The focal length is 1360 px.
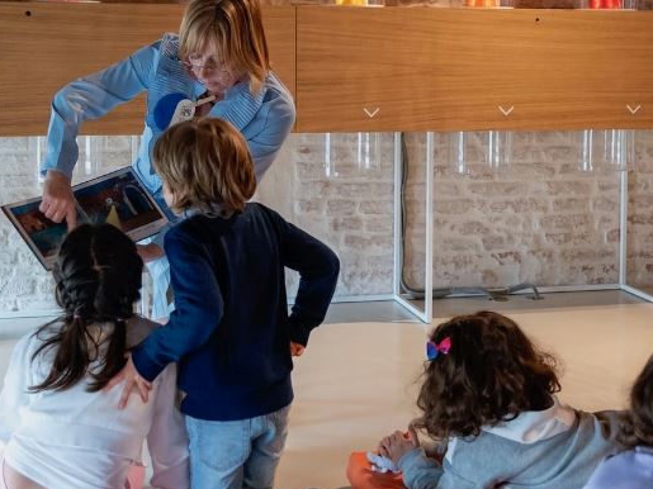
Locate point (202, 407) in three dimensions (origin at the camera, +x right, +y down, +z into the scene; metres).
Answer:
(-0.28, 0.37, 3.09)

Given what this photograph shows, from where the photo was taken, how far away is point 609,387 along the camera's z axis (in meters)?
4.74

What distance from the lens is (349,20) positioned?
5.38 metres

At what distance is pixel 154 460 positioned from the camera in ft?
10.5

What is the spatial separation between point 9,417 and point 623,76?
345cm

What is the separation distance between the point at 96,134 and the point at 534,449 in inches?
103

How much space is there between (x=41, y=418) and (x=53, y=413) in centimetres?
3

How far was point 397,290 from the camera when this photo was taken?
247 inches

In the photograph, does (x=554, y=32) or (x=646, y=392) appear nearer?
(x=646, y=392)

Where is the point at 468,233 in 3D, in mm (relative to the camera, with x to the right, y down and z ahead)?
(671, -51, 6386)

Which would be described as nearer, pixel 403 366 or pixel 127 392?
pixel 127 392

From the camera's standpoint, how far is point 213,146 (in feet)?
9.77

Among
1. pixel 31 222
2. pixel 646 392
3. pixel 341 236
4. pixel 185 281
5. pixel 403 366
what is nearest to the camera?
pixel 646 392

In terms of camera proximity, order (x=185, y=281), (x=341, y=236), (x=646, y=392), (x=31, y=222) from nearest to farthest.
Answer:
1. (x=646, y=392)
2. (x=185, y=281)
3. (x=31, y=222)
4. (x=341, y=236)

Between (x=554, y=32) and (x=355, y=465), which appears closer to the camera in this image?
(x=355, y=465)

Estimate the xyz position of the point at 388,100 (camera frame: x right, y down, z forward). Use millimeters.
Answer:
(251, -581, 5470)

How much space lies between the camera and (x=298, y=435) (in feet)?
13.8

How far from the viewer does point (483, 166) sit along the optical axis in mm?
6350

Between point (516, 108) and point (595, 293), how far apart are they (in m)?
1.27

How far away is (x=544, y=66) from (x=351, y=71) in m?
0.84

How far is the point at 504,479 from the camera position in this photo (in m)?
3.26

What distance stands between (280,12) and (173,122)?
5.84 ft

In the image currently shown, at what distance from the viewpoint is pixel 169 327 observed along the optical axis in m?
2.95
